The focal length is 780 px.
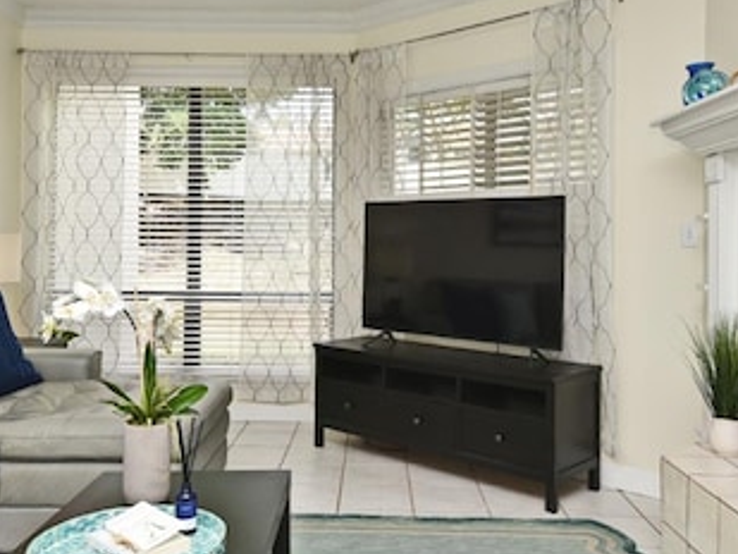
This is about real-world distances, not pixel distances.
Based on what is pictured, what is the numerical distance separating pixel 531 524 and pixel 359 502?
2.49ft

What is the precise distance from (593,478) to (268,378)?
7.01ft

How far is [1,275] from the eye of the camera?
399 cm

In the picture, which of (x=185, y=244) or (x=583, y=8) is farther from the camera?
(x=185, y=244)

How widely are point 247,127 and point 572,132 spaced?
209 cm

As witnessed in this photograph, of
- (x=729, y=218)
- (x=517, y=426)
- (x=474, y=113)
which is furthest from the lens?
(x=474, y=113)

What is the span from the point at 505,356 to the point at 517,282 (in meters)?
0.40

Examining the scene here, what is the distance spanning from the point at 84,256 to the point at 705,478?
3865 mm

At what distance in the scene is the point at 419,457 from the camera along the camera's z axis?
4.29 meters

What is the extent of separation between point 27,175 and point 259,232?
1506 millimetres

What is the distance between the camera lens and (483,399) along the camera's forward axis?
372 centimetres

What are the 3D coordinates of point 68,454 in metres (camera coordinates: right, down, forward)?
(-1.07, 0.63, 2.77)

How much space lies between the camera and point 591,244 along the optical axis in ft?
12.4

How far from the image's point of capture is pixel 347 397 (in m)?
4.30

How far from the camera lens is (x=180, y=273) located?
500 centimetres

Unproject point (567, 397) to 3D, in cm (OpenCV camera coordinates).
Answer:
(88, 54, 348)

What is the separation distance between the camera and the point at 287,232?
491cm

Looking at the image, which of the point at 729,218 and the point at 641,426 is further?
the point at 641,426

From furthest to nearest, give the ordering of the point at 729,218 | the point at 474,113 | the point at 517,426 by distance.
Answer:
the point at 474,113
the point at 517,426
the point at 729,218

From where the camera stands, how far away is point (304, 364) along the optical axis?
16.2 feet

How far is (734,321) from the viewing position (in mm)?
2838

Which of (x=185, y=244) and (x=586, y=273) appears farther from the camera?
(x=185, y=244)

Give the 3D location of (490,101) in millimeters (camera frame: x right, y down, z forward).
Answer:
(674, -973, 4294)
